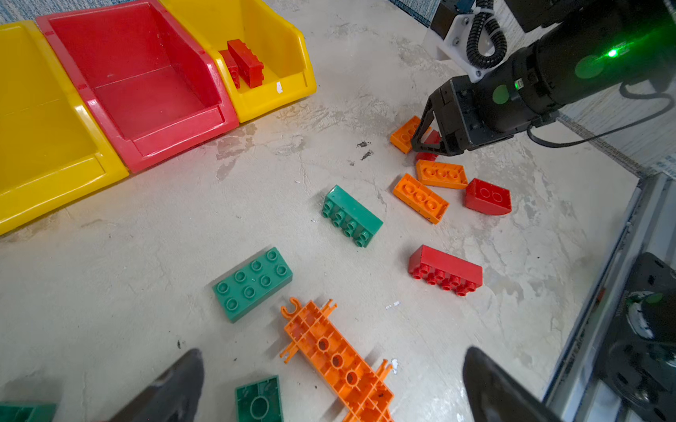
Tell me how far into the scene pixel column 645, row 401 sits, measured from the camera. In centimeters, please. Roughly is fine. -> 25 centimeters
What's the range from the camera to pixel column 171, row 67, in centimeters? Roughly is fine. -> 37 centimeters
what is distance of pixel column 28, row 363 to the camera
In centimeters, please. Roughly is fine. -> 20 centimeters
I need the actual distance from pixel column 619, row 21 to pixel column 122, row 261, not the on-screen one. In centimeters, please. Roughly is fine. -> 41 centimeters
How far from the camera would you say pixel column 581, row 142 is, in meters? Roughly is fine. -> 0.46 meters
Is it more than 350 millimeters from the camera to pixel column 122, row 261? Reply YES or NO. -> NO
